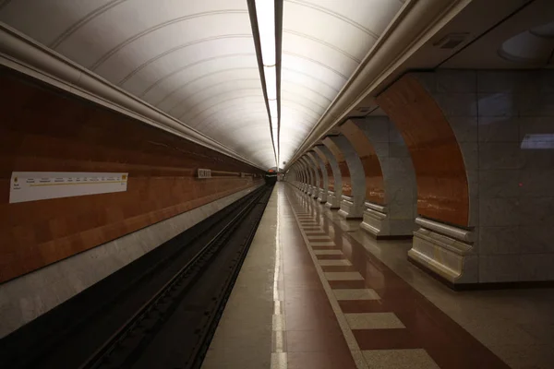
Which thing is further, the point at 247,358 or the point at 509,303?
the point at 509,303

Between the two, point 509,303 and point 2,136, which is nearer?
point 2,136

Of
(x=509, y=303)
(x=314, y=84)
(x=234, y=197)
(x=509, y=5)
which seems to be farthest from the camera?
(x=234, y=197)

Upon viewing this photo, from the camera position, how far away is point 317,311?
14.6ft

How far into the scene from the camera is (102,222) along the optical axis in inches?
247

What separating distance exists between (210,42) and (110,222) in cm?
384

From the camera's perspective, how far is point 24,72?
10.4 ft

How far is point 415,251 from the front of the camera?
6.77m

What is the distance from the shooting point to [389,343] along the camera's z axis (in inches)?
141

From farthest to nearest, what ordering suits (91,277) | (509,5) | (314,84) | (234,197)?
(234,197) > (314,84) > (91,277) > (509,5)

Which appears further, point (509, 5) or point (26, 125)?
point (26, 125)

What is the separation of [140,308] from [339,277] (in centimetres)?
323

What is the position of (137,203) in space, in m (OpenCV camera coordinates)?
(-3.20, 0.43, 7.83)

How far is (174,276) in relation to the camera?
6.72 meters

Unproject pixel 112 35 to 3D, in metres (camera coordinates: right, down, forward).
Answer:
(-2.04, -1.85, 4.24)

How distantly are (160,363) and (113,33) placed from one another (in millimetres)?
3929

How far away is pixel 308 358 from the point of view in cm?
330

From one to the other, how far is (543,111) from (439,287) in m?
3.11

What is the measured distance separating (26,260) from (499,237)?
6.59 m

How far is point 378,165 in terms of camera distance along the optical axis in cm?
971

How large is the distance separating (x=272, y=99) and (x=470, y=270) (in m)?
6.01

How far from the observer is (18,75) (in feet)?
10.5

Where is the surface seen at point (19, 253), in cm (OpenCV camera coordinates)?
(-321, 86, 427)
